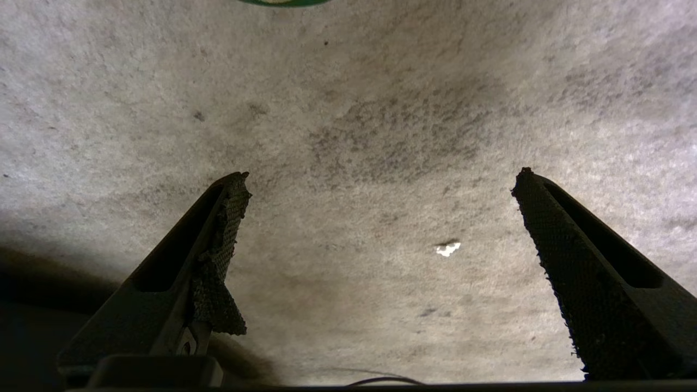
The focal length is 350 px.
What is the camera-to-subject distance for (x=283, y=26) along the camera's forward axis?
135 millimetres

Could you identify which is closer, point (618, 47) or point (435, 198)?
point (618, 47)

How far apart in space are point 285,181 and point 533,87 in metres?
0.136

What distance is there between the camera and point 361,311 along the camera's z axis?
361 millimetres

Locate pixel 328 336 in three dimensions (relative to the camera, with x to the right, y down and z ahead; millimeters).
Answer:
(-27, 174, 430)

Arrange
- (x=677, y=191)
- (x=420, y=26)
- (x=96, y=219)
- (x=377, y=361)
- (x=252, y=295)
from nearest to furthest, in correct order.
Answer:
1. (x=420, y=26)
2. (x=677, y=191)
3. (x=96, y=219)
4. (x=252, y=295)
5. (x=377, y=361)

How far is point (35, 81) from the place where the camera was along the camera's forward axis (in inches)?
6.30

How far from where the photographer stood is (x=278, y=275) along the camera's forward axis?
30.7cm

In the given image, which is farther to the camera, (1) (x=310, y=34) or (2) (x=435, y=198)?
(2) (x=435, y=198)

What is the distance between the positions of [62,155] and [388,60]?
189 mm

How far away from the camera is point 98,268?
312 mm

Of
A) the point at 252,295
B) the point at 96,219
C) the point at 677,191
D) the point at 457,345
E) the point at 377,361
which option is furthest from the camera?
the point at 377,361

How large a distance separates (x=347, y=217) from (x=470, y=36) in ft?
0.441

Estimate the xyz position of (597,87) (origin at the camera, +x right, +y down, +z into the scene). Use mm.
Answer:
(105, -45, 150)

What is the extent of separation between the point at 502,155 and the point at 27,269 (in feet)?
1.337

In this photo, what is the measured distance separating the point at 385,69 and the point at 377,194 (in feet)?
0.278

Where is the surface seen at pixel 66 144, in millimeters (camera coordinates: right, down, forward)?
(-155, -27, 191)

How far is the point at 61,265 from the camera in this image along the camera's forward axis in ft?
1.014

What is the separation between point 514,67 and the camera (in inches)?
5.66

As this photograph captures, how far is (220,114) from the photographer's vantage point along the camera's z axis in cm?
17.0

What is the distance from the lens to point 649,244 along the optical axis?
0.802ft

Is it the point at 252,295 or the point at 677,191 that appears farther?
the point at 252,295
